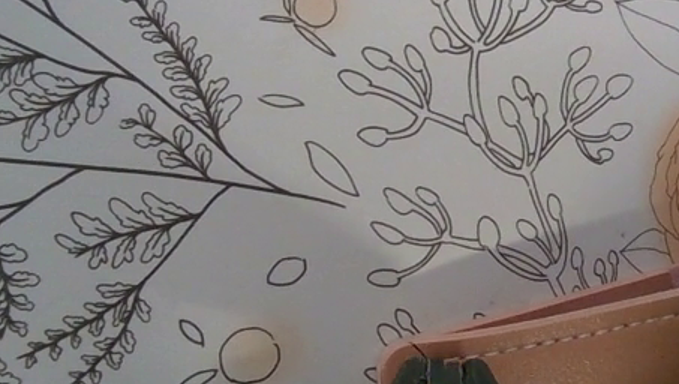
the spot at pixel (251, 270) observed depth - 10.3 cm
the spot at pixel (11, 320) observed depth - 9.7 cm
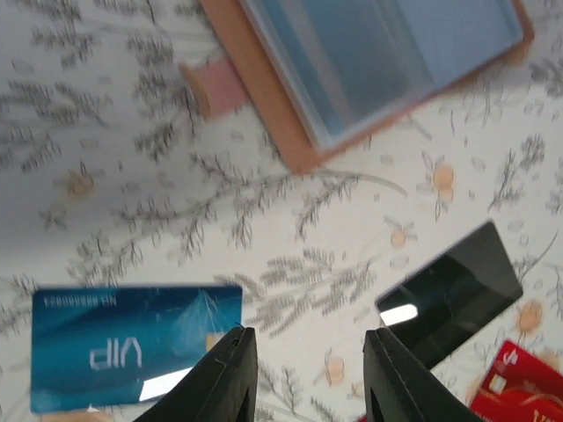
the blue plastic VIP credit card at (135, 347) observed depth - 17.1 cm
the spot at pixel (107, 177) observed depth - 16.4 cm
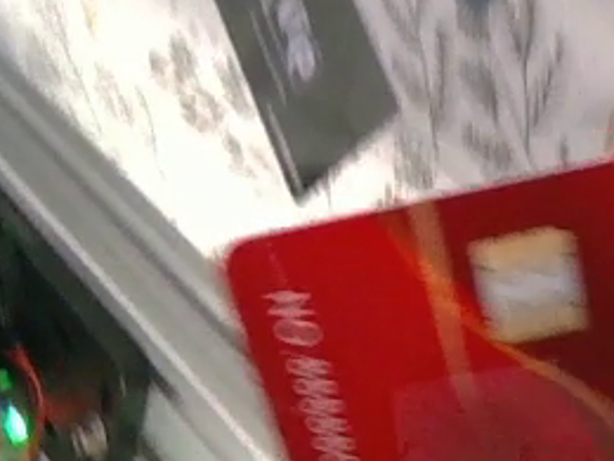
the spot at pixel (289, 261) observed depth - 9.4 cm
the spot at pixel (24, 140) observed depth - 44.0 cm
